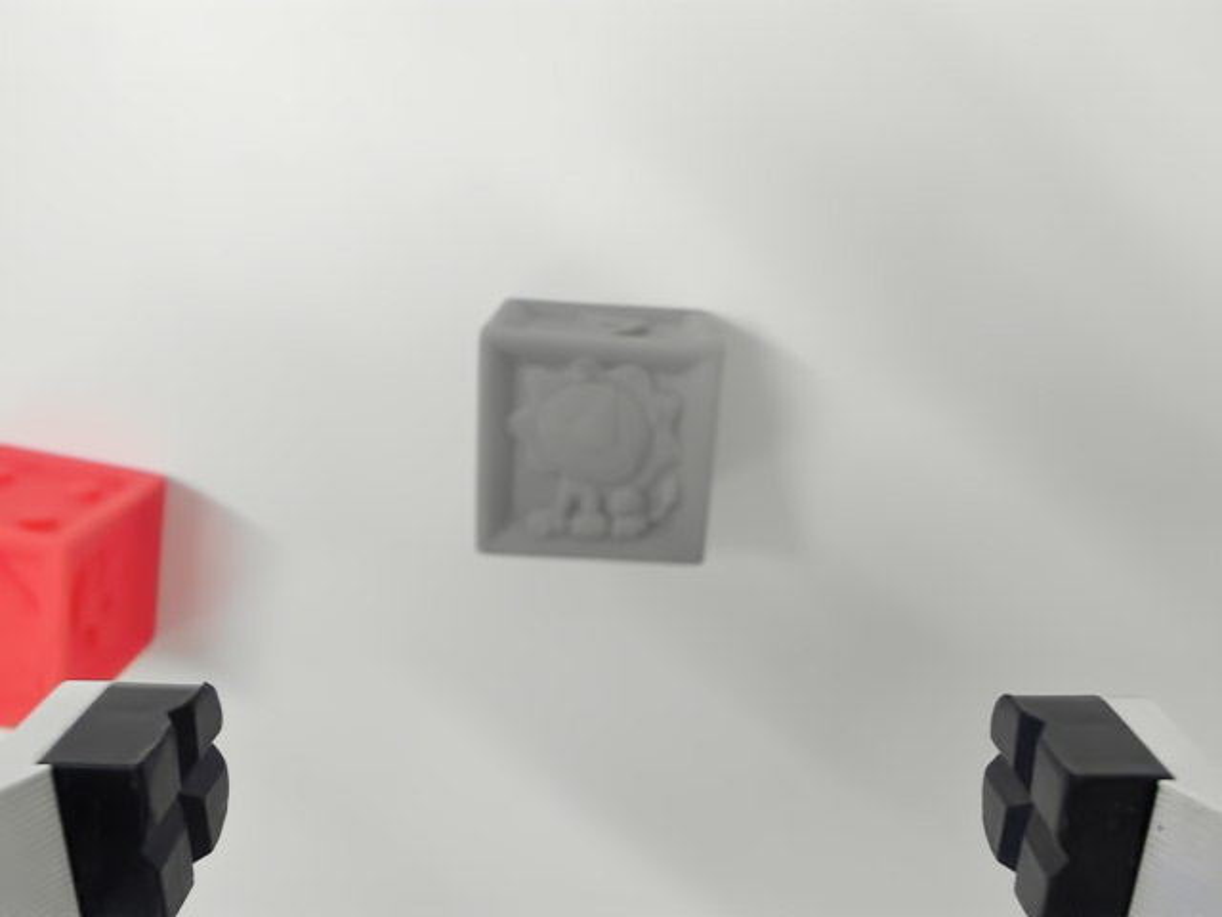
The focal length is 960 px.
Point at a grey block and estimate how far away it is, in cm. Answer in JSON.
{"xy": [596, 392], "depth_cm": 21.8}
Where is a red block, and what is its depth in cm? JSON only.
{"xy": [79, 520], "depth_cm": 24.1}
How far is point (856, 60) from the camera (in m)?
0.246
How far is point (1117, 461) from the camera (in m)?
0.277
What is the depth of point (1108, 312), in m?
0.265
